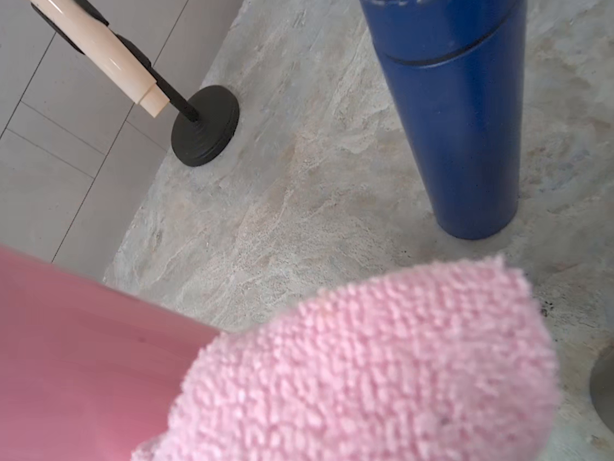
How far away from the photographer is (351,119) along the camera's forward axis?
1.440 ft

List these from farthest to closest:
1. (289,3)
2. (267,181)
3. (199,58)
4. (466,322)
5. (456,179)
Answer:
1. (199,58)
2. (289,3)
3. (267,181)
4. (456,179)
5. (466,322)

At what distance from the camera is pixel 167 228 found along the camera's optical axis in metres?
0.529

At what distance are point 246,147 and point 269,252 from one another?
0.157 meters

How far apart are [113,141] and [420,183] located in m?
0.486

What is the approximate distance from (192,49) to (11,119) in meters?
0.296

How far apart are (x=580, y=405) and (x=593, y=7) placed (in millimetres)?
317

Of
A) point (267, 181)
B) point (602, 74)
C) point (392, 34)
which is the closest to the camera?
point (392, 34)

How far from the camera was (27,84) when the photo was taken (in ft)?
1.625

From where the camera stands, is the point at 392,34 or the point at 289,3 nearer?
the point at 392,34

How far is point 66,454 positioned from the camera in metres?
0.104

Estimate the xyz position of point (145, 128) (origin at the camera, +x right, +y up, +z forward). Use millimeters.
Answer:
(-274, 157, 630)

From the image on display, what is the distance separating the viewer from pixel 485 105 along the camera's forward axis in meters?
0.190

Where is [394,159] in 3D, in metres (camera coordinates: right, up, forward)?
(0.089, 0.065, 0.393)

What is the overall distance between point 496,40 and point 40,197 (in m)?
0.604

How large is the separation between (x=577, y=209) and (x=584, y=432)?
0.152 meters

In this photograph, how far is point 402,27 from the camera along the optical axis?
0.514ft

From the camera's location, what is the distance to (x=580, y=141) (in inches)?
12.54

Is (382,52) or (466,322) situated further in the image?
(382,52)

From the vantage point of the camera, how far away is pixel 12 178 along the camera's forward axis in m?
0.506

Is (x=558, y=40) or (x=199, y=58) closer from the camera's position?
(x=558, y=40)

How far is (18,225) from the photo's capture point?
1.719 feet

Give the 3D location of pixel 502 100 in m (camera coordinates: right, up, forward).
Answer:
(0.096, 0.058, 0.193)
